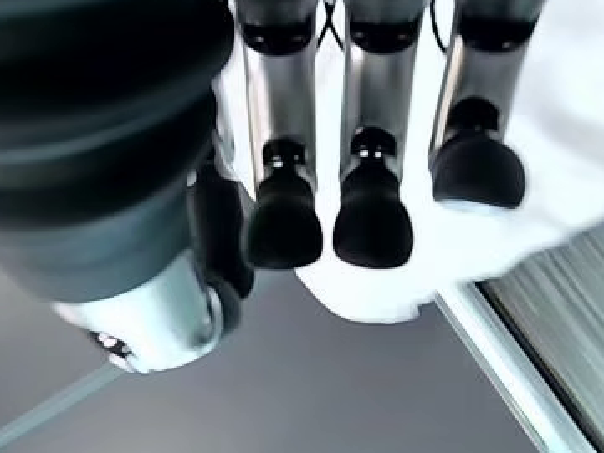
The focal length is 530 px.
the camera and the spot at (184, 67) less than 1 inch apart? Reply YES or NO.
NO
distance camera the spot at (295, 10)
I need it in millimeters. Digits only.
116
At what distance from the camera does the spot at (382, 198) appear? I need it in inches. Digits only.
5
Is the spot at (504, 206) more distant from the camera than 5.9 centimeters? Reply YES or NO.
YES
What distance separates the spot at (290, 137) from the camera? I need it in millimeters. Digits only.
139
